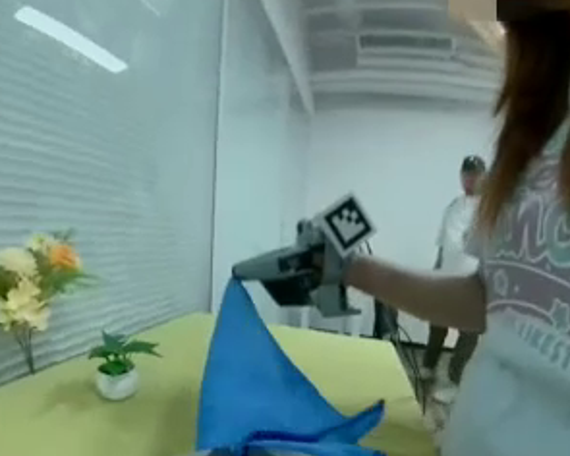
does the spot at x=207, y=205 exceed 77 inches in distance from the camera No
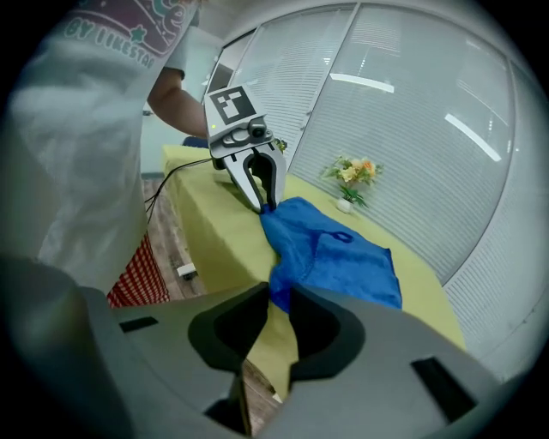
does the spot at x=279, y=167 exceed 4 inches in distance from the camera Yes
